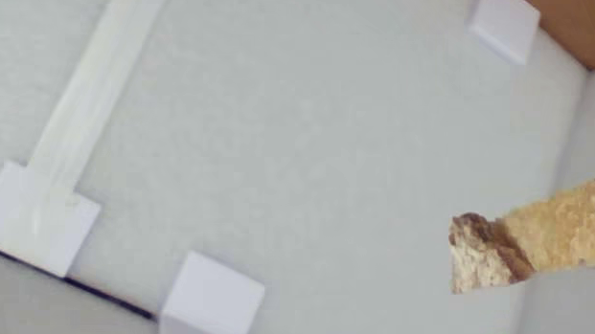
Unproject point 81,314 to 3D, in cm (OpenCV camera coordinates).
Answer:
(-15.7, 10.7, 51.9)

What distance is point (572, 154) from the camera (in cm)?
80.7

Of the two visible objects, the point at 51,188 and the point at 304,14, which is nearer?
the point at 51,188

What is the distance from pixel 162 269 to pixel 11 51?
0.20 metres

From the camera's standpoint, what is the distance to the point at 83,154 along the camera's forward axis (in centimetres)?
56.5

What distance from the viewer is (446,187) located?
724 mm

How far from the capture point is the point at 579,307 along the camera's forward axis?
0.69 metres

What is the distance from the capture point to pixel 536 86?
807 mm

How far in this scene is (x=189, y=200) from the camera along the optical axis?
0.60m

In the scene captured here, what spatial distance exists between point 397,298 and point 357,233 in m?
0.07

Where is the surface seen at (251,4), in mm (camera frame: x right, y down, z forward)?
(-41, -146, 652)

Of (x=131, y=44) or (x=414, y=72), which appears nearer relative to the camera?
(x=131, y=44)

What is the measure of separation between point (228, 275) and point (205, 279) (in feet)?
0.07

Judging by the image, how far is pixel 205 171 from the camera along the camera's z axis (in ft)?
1.99

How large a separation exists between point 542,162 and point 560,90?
0.09 m

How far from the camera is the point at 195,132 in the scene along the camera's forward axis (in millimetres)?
609

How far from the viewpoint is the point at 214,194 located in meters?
0.61

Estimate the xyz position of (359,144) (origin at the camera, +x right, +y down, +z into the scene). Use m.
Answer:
(0.059, -0.022, 0.681)

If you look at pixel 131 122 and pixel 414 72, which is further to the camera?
pixel 414 72

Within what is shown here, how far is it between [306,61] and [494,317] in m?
0.33

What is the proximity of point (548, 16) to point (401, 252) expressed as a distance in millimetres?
326
